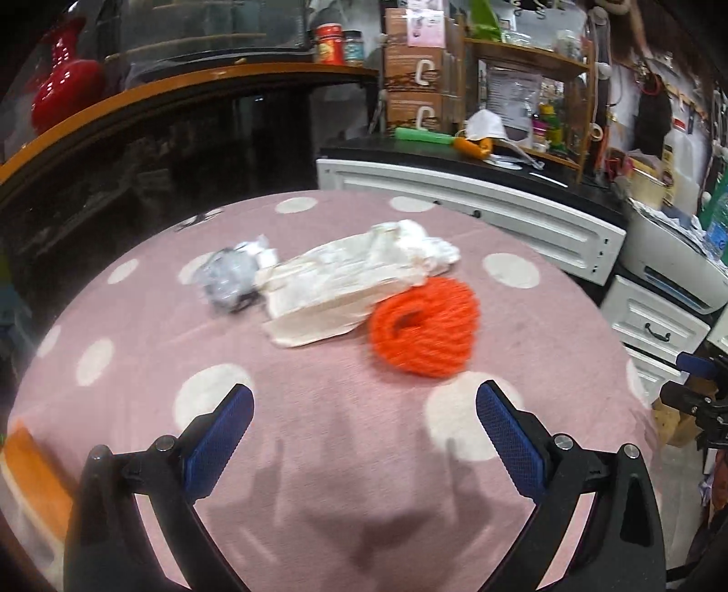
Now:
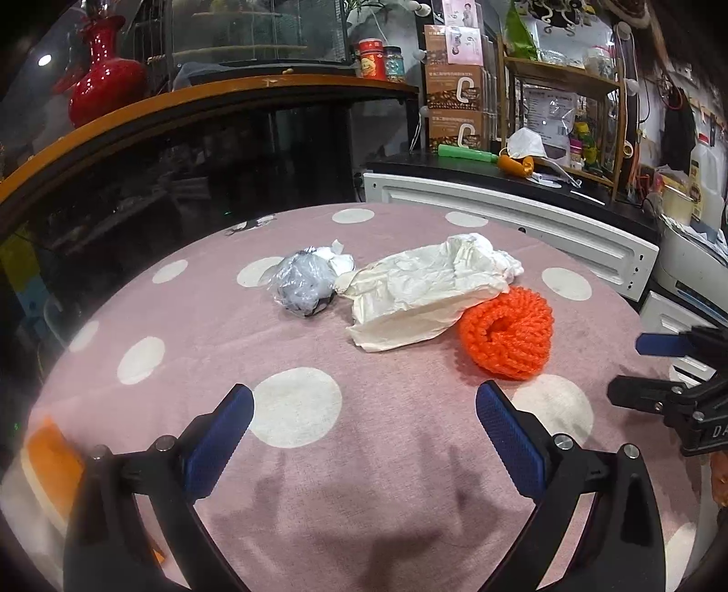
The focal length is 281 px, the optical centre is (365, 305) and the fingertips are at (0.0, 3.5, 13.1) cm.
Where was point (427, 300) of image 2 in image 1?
[330, 296]
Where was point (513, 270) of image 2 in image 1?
[445, 258]
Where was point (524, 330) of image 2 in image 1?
[436, 327]
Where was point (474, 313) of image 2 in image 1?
[382, 308]
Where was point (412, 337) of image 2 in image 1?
[325, 333]
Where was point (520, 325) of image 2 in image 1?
[434, 320]
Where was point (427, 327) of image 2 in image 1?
[339, 322]
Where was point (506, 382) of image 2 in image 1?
[422, 380]
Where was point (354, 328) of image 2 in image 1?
[268, 324]
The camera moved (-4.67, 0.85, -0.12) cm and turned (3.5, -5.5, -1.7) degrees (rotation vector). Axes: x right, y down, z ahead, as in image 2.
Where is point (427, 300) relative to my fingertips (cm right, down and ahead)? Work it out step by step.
Same point in image 1: (330, 296)
Lens distortion: small
Without the rotation = (330, 296) rotated by (-3.5, 5.5, 1.7) degrees = (357, 313)
Disparity in x = 357 - 427 = -70 px
Pixels from centre = 357 - 365 = -8 px
Depth = (focal length * move right - pixels from centre * move ahead) / disparity = (281 * (-4.67) - (-8) * (-0.12)) / (-70) = (-1312.27 - 0.96) / (-70) = -1313.23 / (-70) = 18.8 cm
Right of the camera = (x - centre x) * depth / focal length = (427 - 365) * 18.8 / 281 = 4.1 cm
Down from the camera = (y - centre y) * depth / focal length = (300 - 305) * 18.8 / 281 = -0.3 cm
From the fingertips = (right, down, depth) - fingertips = (4.1, -0.3, 18.8) - (0.0, 3.5, 13.1) = (4.1, -3.8, 5.7) cm
Would the fingertips close on that exact spot? no
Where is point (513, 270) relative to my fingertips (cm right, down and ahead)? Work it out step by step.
Same point in image 1: (445, 258)
Lens distortion: too large to triangulate
Depth by eye: about 25.6 cm
Right of the camera: about 15.1 cm
Down from the camera: about -3.6 cm
From the fingertips = (right, down, depth) - fingertips = (15.1, -3.6, 25.6) - (0.0, 3.5, 13.1) = (15.1, -7.1, 12.5) cm
Would the fingertips close on that exact spot? no
